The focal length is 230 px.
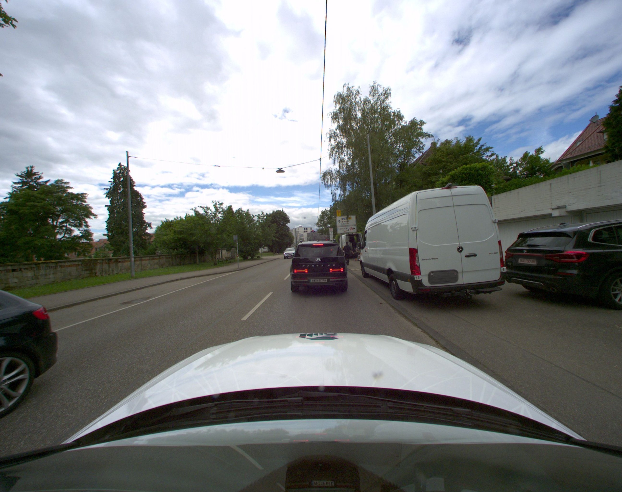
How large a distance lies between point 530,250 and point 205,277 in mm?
15882

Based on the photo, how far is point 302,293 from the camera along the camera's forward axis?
708 cm

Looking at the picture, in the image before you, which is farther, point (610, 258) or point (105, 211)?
point (105, 211)

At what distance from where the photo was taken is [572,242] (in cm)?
451

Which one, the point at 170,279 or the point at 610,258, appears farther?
the point at 170,279

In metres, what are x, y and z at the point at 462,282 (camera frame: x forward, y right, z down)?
(4.85, 3.06, 0.77)

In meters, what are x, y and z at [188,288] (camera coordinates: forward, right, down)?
(10.70, -5.81, 1.97)

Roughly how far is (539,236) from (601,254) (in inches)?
37.1

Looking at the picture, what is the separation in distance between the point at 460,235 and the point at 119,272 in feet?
74.6

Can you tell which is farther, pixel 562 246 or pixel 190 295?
pixel 190 295

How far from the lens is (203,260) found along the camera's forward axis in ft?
112

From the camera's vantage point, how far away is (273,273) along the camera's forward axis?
1414 centimetres

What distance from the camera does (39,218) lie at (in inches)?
1428

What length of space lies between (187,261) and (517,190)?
3181cm

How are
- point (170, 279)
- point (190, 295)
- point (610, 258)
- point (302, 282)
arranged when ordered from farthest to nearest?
point (170, 279) > point (190, 295) > point (302, 282) > point (610, 258)

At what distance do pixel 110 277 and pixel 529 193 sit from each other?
2446 centimetres

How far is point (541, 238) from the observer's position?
5825 mm

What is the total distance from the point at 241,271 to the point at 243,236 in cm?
1624

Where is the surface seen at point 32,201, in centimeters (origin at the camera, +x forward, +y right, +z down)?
(3394, -4124, -623)

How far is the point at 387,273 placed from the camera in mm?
6864

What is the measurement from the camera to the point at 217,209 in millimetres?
23110

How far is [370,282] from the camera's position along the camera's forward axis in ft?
29.9

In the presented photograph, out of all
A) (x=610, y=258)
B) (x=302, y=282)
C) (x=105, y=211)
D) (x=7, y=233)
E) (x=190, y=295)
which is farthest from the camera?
(x=105, y=211)
